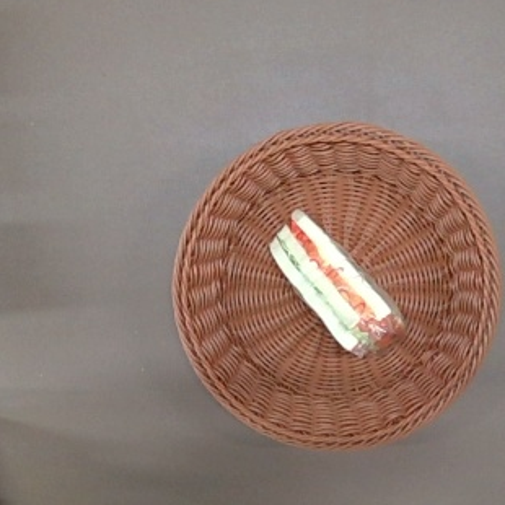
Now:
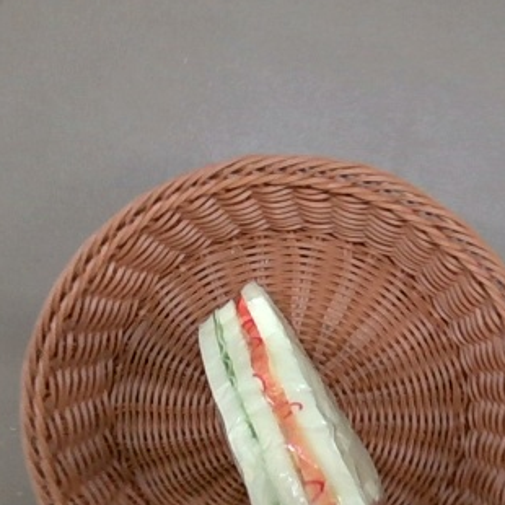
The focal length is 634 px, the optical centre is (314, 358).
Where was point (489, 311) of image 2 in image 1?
[444, 193]
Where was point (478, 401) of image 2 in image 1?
[453, 254]
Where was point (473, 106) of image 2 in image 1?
[408, 68]
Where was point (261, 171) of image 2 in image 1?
[288, 140]
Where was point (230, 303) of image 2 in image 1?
[285, 226]
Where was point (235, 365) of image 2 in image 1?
[298, 259]
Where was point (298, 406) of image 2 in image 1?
[341, 269]
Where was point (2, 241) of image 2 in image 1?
[134, 223]
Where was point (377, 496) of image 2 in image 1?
[397, 309]
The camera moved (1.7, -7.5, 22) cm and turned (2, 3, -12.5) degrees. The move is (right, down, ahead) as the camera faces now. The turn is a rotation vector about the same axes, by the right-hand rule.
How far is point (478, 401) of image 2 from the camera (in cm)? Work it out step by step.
Match in image 1: (453, 254)
Lens distortion: small
Corrected for the turn = (453, 254) rotated by (-2, -3, 12.5) degrees = (435, 306)
Parallax in y = 306 − 401 = -95 px
Pixels from centre = 306 − 358 = -52 px
Depth = (focal length × move down − pixels from centre × move ahead) ÷ parallax = (634 × (-7.5) − (-52) × 22) ÷ (-95) = (-4755 − (-1144)) ÷ (-95) = -3611 ÷ (-95) = 38.0 cm
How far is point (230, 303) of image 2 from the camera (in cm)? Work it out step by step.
Match in image 1: (285, 226)
Lens distortion: small
Corrected for the turn = (285, 226) rotated by (-2, -3, 12.5) degrees = (279, 242)
Parallax in y = 242 − 303 = -61 px
Pixels from centre = 242 − 358 = -116 px
Depth = (focal length × move down − pixels from centre × move ahead) ÷ parallax = (634 × (-7.5) − (-116) × 22) ÷ (-61) = (-4755 − (-2552)) ÷ (-61) = -2203 ÷ (-61) = 36.1 cm
